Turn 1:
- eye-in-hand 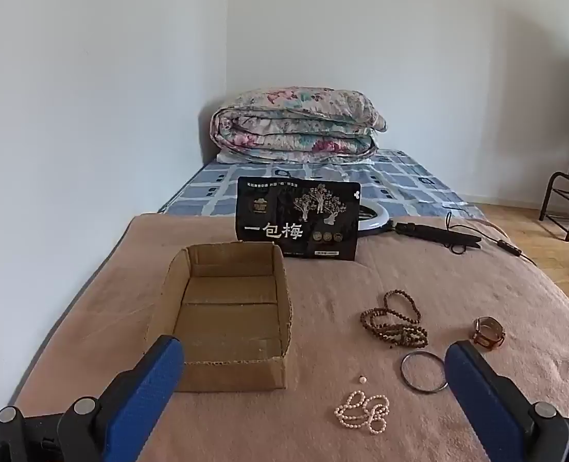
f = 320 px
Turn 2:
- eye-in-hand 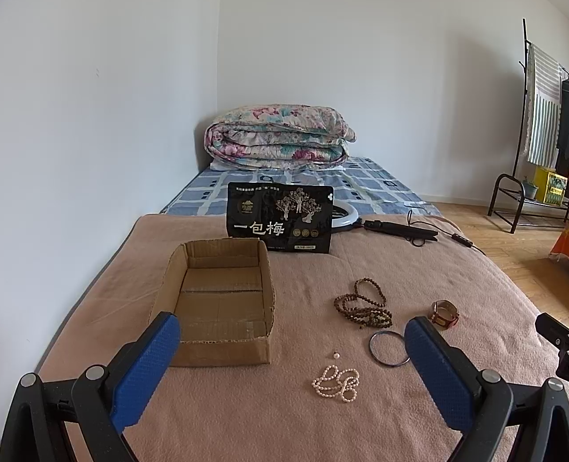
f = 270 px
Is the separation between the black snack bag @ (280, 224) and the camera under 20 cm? no
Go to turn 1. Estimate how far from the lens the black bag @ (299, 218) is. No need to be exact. 60 cm
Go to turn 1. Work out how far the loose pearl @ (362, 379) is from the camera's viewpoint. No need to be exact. 35 cm
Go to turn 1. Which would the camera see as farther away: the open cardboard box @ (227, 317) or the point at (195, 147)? the point at (195, 147)
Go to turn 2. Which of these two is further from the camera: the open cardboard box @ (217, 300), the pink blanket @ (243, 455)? the open cardboard box
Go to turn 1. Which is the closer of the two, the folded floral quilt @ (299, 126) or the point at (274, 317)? the point at (274, 317)
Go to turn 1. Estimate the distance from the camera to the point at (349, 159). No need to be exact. 134 cm
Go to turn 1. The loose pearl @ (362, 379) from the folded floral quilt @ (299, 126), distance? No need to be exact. 112 cm
